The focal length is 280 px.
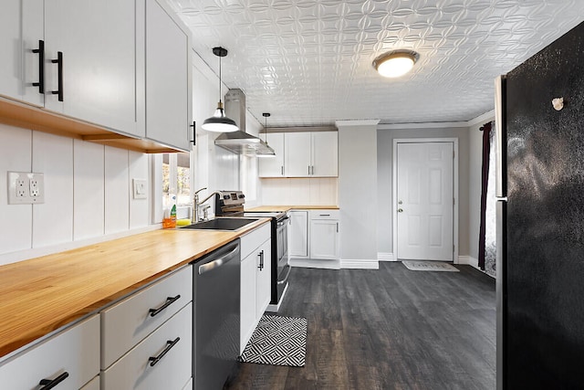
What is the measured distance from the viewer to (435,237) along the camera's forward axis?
4703 mm

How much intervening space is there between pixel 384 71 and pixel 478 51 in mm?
752

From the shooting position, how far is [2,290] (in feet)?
2.44

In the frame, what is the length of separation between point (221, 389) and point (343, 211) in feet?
11.0

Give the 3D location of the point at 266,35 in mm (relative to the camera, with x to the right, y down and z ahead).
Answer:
(-182, -1161, 2035)

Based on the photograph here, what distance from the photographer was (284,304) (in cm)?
294

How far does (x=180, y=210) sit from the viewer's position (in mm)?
2277

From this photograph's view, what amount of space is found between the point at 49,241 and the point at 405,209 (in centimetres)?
462

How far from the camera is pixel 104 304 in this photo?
2.27 ft

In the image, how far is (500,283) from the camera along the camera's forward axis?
1215 mm

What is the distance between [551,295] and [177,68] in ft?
6.34

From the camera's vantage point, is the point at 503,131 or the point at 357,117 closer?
the point at 503,131

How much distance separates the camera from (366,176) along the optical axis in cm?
443

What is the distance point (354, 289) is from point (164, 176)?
2523 mm

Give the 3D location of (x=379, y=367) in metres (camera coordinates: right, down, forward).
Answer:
(0.58, 1.15, 1.86)

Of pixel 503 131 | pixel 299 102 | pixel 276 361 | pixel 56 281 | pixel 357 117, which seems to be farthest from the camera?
pixel 357 117

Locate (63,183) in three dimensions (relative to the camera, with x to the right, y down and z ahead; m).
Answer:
(-0.99, -0.05, 1.22)

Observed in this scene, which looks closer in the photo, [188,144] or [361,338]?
[188,144]

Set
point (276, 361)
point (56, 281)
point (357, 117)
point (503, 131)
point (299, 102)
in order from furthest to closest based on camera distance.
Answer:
point (357, 117) > point (299, 102) > point (276, 361) > point (503, 131) > point (56, 281)

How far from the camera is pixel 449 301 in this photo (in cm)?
302

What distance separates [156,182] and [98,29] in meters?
1.04

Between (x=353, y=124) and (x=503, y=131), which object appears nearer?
(x=503, y=131)

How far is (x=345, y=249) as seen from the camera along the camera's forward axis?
14.7ft
